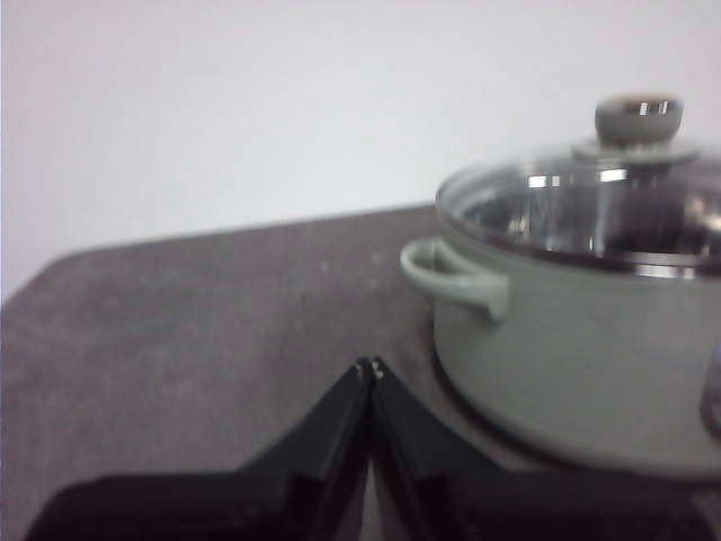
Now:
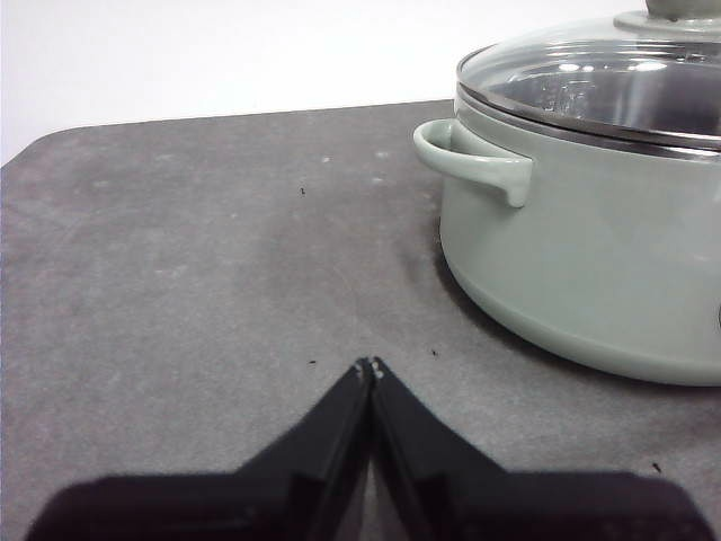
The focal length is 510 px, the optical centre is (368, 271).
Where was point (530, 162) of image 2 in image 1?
[506, 281]
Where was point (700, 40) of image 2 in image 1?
[649, 162]
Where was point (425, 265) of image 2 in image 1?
[422, 367]
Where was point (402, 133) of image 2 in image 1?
[395, 239]
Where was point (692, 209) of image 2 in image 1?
[656, 318]
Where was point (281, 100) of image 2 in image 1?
[280, 212]
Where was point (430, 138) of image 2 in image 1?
[417, 256]
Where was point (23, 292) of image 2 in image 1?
[33, 417]
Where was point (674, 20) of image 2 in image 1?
[624, 145]
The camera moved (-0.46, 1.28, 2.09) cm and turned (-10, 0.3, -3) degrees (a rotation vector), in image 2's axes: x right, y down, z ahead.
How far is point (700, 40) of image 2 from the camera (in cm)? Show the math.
Match in image 1: (649, 162)
Lens distortion: small
With the camera's turn undone = (649, 162) rotated by (10, -0.3, 3) degrees = (668, 81)
Parallax in y = 81 - 40 = 41 px
Pixels from centre = 81 - 271 = -190 px
Depth = (focal length * move down - pixels from centre * move ahead) / parallax = (510 * 1.28 - (-190) * 2.09) / 41 = (652.8 - (-397.1)) / 41 = 1049.9 / 41 = 25.6 cm
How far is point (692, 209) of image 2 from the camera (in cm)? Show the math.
Match in image 1: (656, 318)
Lens distortion: small
With the camera's turn undone = (656, 318) rotated by (10, -0.3, 3) degrees = (651, 244)
Parallax in x = 651 - 692 = -41 px
Pixels from centre = 651 - 368 = 283 px
Depth = (focal length * move right - pixels from centre * move ahead) / parallax = (510 * (-0.46) - 283 * 2.09) / (-41) = (-234.6 - 591.47) / (-41) = -826.07 / (-41) = 20.1 cm
